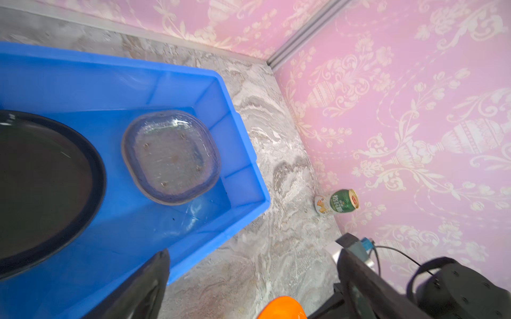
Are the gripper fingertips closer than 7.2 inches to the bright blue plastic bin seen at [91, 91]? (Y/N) N
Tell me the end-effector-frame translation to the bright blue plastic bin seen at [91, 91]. left: 7.9 inches, up: 2.2 inches, forward: 6.9 inches
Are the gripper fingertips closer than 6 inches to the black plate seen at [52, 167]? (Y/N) N
